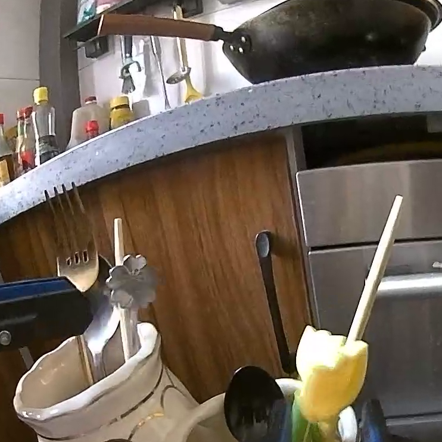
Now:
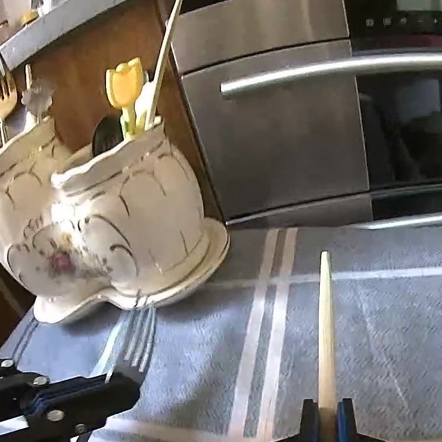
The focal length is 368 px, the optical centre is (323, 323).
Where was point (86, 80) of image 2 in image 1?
[184, 219]
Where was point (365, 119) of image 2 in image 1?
out of view
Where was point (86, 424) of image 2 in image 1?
out of view
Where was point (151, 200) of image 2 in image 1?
out of view
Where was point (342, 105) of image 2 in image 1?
out of view
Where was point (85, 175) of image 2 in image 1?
out of view
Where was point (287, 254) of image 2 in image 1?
out of view
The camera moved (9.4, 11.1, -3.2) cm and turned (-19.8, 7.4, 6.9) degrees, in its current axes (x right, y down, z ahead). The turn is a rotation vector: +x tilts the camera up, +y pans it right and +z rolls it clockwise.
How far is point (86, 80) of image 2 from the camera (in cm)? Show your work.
Same point in image 1: (184, 219)
Lens distortion: too large to triangulate
Estimated depth ≈ 30.6 cm
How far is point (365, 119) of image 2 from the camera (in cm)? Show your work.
Same point in image 1: out of view, so can't triangulate
Estimated depth ≈ 40.1 cm
